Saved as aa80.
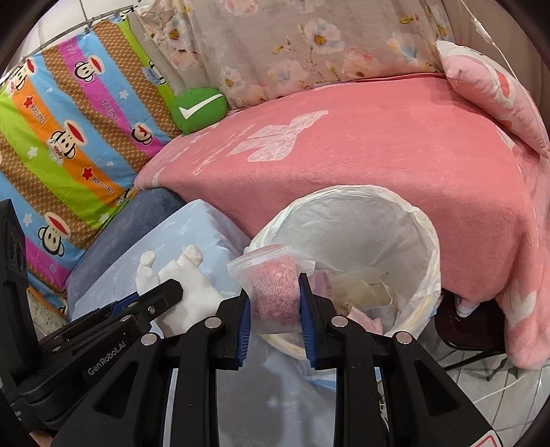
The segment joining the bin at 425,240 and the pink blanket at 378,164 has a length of 14.0 cm.
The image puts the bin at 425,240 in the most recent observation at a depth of 20.7 cm.
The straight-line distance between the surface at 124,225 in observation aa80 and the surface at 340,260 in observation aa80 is 86.4 cm.
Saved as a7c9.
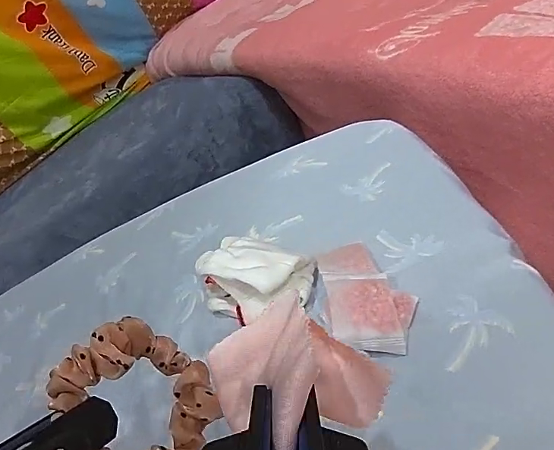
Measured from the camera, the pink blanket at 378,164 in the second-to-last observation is 28.7 cm away.
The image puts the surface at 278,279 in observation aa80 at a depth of 11.3 cm.
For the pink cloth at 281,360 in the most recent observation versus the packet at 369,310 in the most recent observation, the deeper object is the packet.
